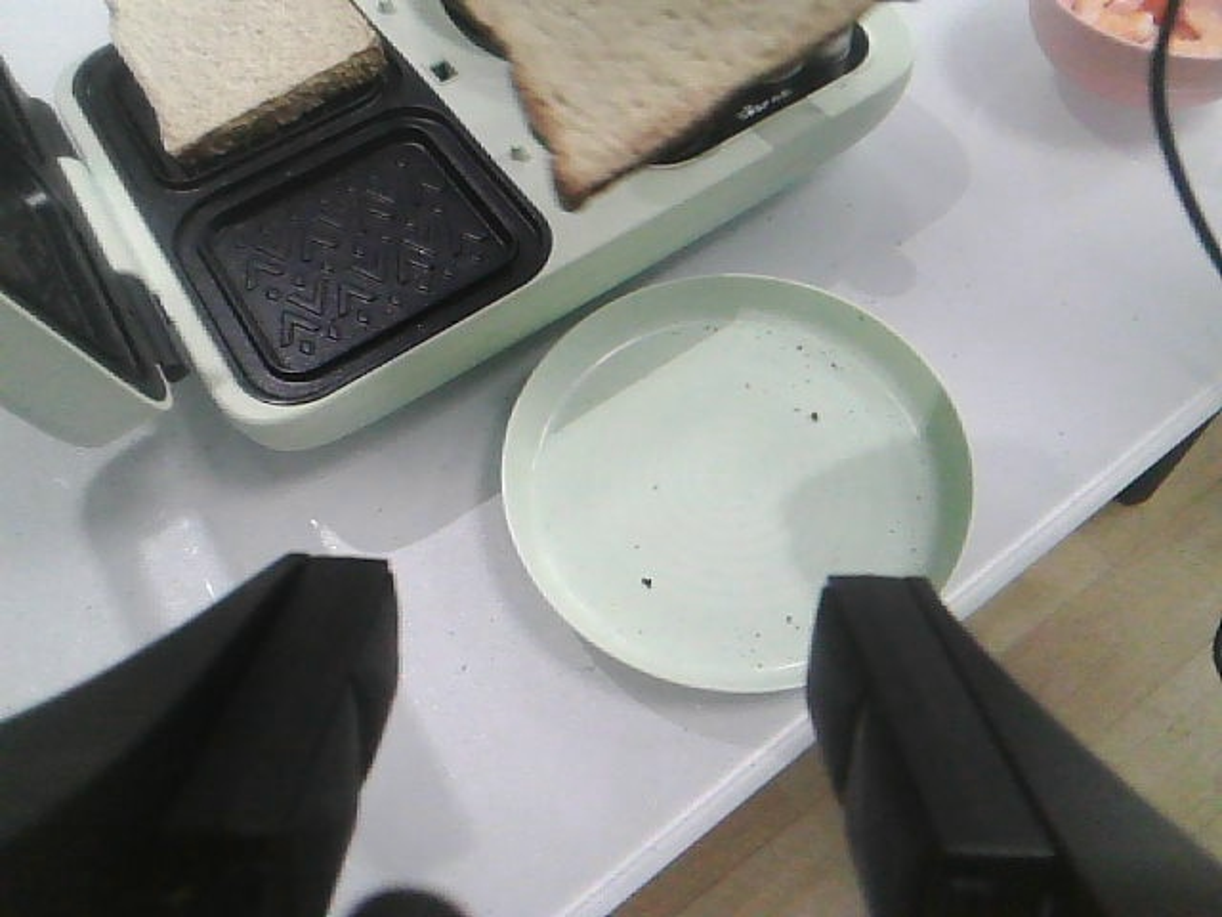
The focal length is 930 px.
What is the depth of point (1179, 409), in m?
0.393
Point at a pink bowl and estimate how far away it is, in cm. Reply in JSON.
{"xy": [1110, 65], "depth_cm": 44.1}
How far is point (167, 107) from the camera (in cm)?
41.8
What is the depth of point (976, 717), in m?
0.084
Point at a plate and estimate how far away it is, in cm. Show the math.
Location: (728, 440)
Edge pixels: (550, 602), (909, 349)
Size in pixels = √((909 − 550)² + (602 − 349)²) = 439 px
Real size ≈ 18.3 cm
Depth = focal length × real size ÷ size in pixels = 930 × 18.3 ÷ 439 = 38.8 cm
